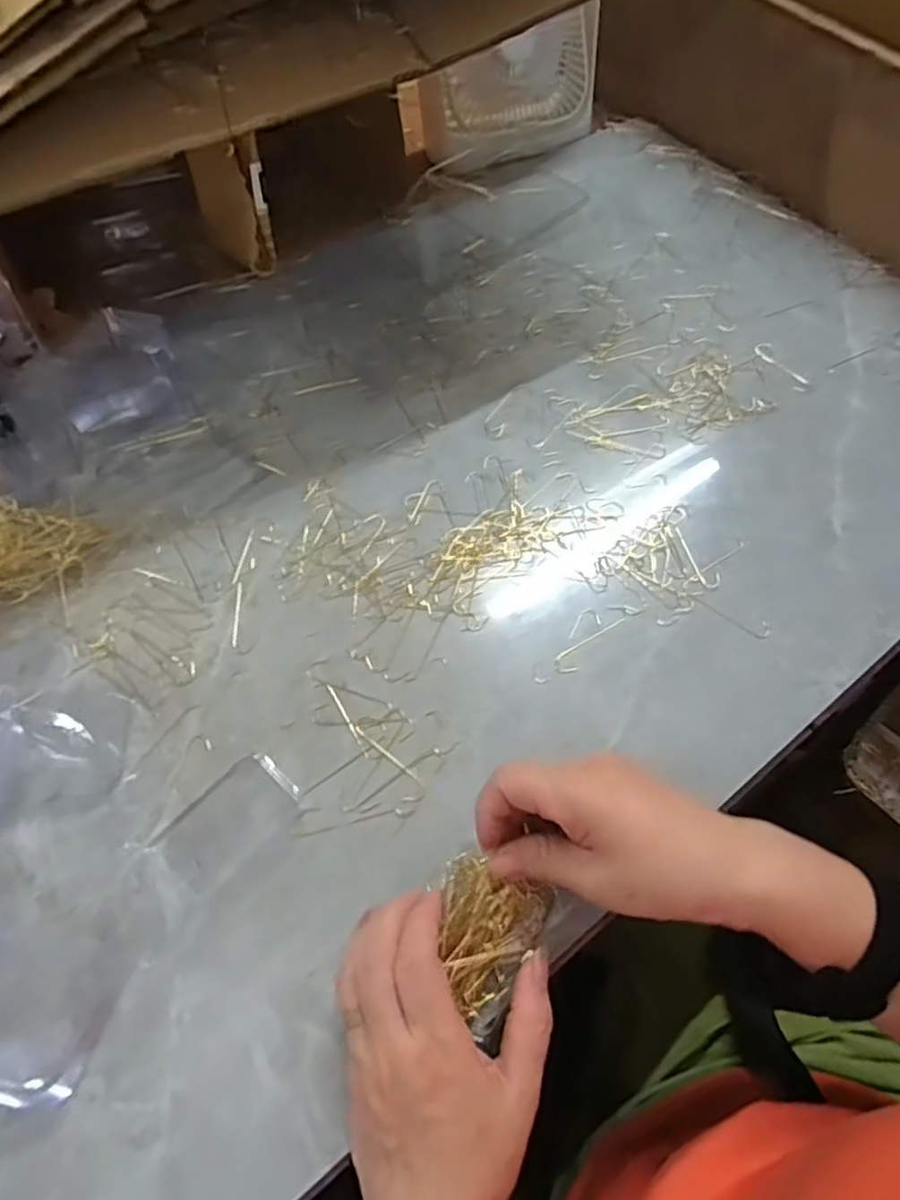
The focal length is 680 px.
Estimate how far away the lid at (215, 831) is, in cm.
37.6
